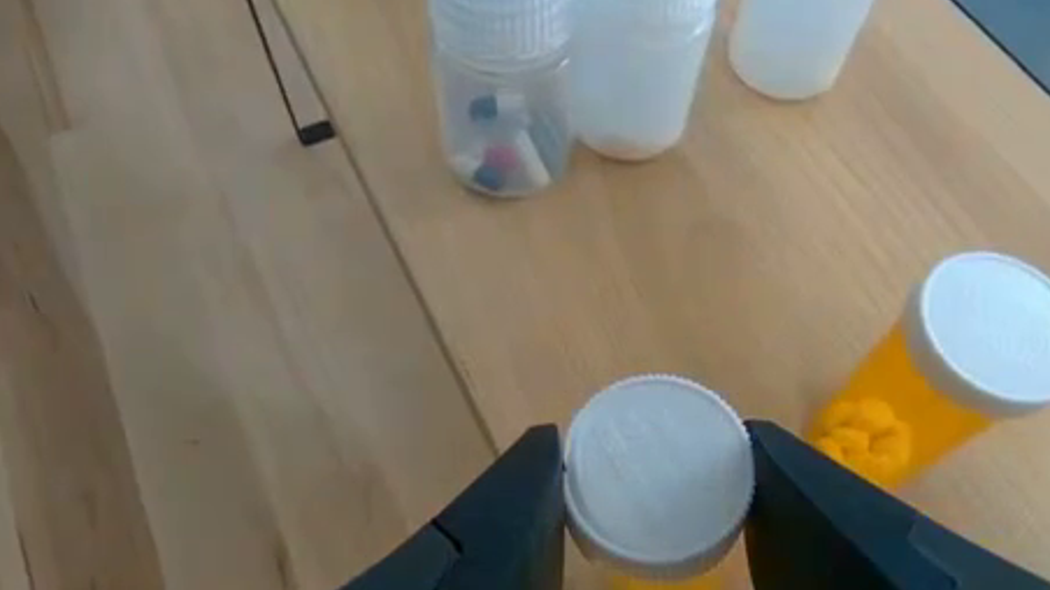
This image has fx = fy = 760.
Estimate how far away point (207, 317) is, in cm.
33.3
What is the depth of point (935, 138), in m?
0.218
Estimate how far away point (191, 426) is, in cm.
31.0
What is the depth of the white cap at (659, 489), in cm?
10.1
